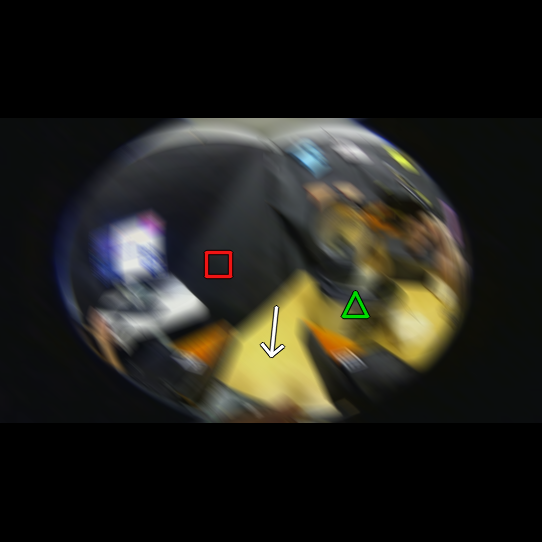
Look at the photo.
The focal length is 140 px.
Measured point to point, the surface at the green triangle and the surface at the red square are 0.737 metres apart.
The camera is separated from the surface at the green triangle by 0.201 metres.
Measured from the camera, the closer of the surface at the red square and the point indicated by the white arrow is the point indicated by the white arrow.
